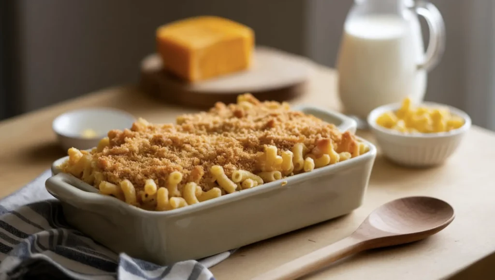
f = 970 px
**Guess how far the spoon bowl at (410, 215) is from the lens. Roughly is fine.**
35 inches.

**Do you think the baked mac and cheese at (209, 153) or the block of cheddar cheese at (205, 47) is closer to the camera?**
The baked mac and cheese.

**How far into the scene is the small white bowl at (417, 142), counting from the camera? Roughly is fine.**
39 inches.

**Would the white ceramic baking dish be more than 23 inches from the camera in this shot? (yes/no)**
Yes.

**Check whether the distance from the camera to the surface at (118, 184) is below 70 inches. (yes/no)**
Yes.

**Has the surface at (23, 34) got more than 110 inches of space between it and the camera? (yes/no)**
No.

